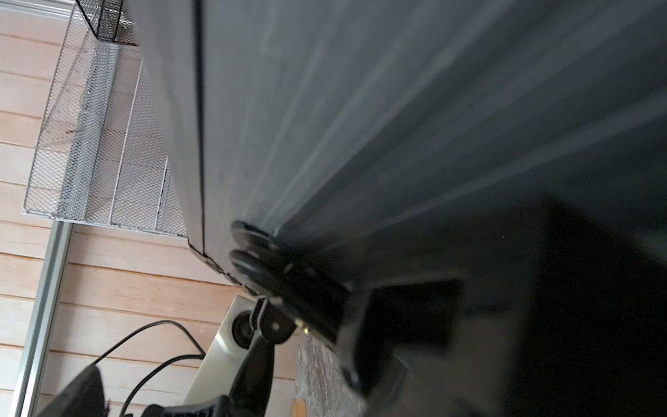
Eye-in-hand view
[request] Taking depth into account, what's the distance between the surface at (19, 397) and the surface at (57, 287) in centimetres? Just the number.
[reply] 16.5
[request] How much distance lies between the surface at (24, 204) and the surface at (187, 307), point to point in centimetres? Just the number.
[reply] 29.8
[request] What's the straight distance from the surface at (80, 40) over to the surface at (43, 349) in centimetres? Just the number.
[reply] 49.5
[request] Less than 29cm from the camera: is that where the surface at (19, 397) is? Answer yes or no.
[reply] no
